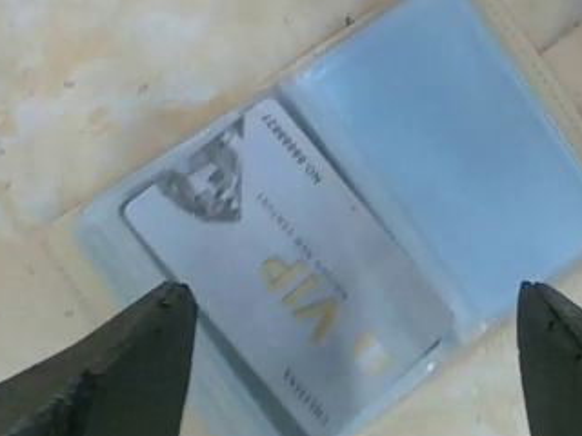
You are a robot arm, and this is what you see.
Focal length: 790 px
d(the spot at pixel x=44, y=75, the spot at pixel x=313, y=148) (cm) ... 9
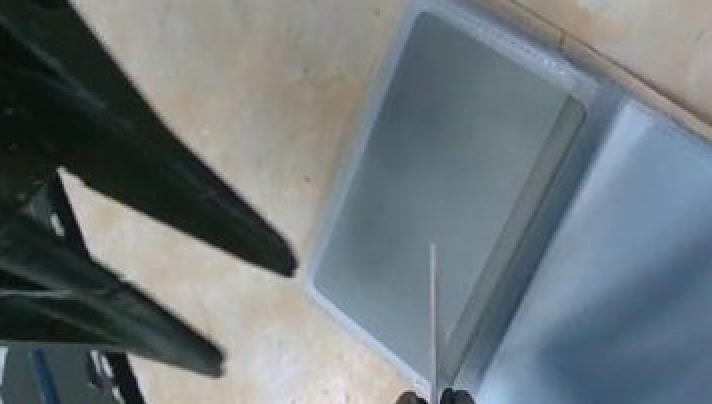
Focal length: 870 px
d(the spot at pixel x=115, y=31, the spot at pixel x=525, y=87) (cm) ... 26
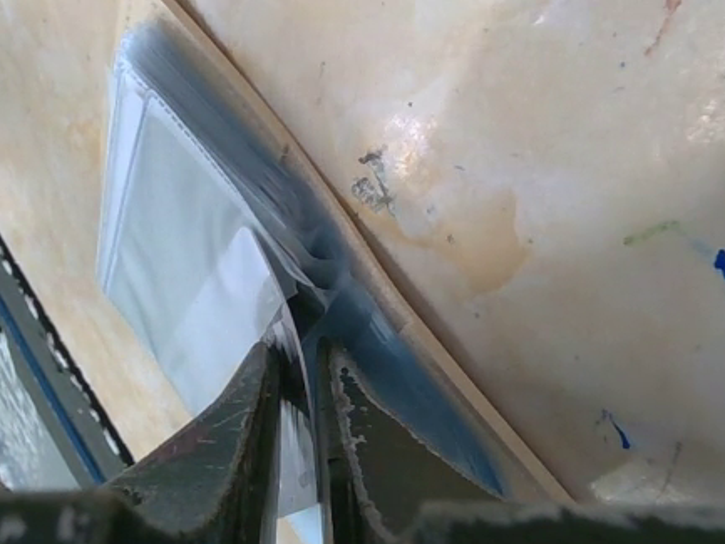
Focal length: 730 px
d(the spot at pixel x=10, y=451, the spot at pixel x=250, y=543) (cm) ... 70
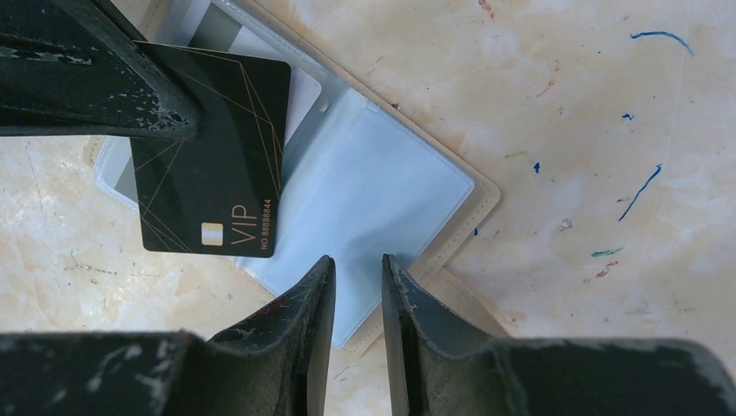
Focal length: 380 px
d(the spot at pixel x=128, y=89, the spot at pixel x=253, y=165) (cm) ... 5
